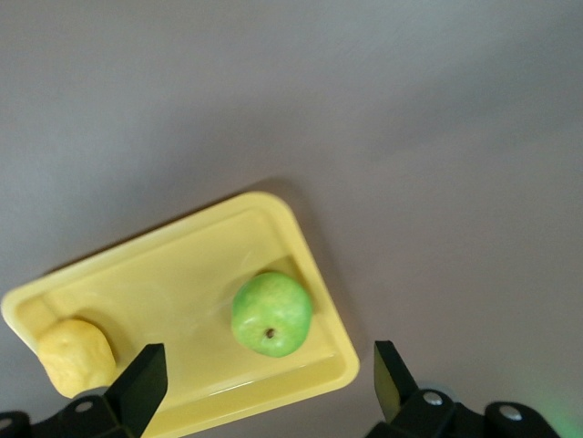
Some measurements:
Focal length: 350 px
Prompt: If something is placed just left of the apple in the picture, is it on the side of the apple that faces the potato?
A. yes B. no
Response: A.

Prompt: Would swinging the camera right bring the potato closer to the middle of the image?
A. no B. yes
Response: A.

